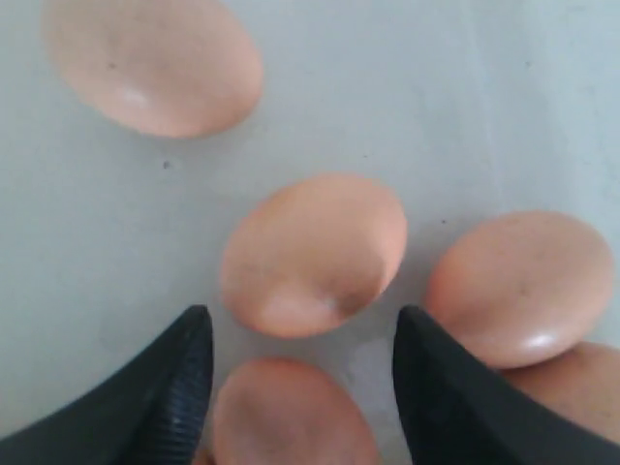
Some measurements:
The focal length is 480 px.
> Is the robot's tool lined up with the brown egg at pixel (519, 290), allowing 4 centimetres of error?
no
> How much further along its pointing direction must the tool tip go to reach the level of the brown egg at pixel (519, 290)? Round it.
Close to 1 centimetre.
